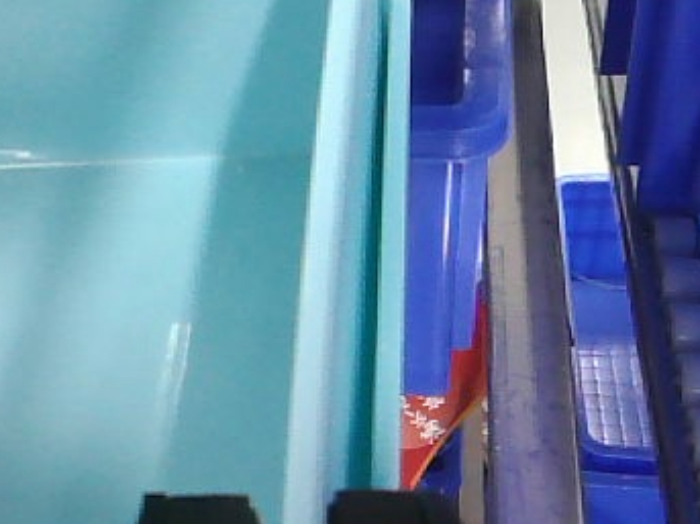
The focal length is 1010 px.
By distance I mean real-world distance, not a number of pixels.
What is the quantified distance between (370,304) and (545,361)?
31.8 centimetres

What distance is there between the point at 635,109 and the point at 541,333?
0.510 feet

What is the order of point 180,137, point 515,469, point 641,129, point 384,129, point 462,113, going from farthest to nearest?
1. point 641,129
2. point 515,469
3. point 462,113
4. point 180,137
5. point 384,129

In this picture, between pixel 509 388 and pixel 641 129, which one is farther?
pixel 641 129

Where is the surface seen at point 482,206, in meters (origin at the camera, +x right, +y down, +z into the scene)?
(0.052, -0.022, 0.404)

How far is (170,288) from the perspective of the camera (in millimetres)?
234

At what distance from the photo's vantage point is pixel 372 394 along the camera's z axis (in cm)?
15.7

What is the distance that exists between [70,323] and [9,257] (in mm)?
23

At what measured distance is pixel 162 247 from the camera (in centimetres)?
23.8

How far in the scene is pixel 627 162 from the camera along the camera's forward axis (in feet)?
1.941

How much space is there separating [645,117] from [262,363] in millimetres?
395

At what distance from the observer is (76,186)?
0.817ft

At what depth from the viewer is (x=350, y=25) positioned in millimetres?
166

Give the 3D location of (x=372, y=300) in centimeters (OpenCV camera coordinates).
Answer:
(0.4, 0.7, 17.4)

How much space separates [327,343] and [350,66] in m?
0.053

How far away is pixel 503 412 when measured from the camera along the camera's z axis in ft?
1.492

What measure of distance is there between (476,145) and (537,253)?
0.189m

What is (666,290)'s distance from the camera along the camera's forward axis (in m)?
0.557

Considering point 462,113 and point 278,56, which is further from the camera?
point 462,113

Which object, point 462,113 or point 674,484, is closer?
point 462,113

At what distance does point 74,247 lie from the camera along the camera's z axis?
9.38 inches

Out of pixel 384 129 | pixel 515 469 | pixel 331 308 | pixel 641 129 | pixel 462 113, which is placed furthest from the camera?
pixel 641 129

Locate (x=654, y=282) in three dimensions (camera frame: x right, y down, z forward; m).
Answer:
(0.167, 0.012, 0.571)
